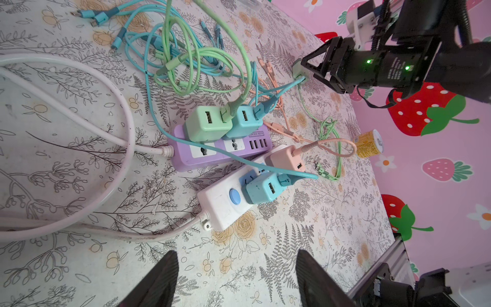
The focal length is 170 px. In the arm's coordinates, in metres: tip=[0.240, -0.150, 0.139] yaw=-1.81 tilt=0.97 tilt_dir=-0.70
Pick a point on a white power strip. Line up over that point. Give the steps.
White power strip: at (217, 212)
Going straight down, the gripper lands at: (173, 246)
Error right in the image ≈ 0.039 m
Error up in the image ≈ 0.034 m
Image right, in the arm's axes = (cos(yaw), sin(yaw)) = (cos(-1.81), sin(-1.81)) = (-0.237, -0.972)
Image up, in the arm's axes = (-sin(yaw), cos(yaw)) = (0.972, -0.237)
Move = error right × image right + error up × image up = 0.039 × (-0.237, -0.972) + 0.034 × (0.972, -0.237) = (0.024, -0.046) m
Goal = tip + move = (0.240, -0.150) + (0.024, -0.046) = (0.264, -0.196) m
Length of the move = √(0.024² + (-0.046)²) = 0.052 m
Already lined up (within 0.02 m)? 0.052 ≥ 0.02, so no
